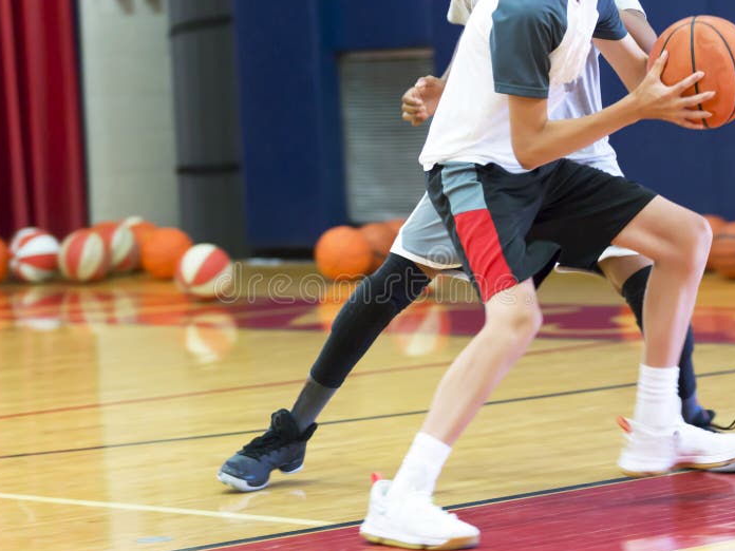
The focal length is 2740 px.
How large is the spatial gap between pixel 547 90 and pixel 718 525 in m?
0.84

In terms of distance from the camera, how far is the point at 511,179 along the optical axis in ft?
17.0

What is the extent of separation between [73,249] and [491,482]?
1195 cm

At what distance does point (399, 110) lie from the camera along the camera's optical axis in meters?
18.2

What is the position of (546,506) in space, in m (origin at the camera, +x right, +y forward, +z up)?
(0.35, 5.39, -0.45)

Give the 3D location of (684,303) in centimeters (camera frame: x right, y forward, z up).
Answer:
(65, 561, -6)

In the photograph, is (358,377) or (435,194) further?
(358,377)

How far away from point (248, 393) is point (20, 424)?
99cm

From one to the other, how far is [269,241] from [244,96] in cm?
103

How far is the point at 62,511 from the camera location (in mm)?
5654

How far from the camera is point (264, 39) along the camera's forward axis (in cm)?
1878

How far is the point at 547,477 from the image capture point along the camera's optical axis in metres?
5.91

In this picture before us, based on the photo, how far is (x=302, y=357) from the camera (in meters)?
10.2

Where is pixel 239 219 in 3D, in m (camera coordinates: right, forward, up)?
(-0.93, 19.94, 0.41)

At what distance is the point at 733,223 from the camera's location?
14.8m

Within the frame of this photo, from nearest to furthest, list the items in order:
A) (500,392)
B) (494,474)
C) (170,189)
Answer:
(494,474)
(500,392)
(170,189)

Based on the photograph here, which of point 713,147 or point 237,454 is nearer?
point 237,454

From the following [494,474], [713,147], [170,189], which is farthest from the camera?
[170,189]

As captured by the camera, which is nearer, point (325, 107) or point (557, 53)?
point (557, 53)

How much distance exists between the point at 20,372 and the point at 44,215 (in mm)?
10933

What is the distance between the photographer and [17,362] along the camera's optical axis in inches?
418

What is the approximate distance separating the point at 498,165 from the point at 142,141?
668 inches

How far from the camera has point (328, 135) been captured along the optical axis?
1845 centimetres
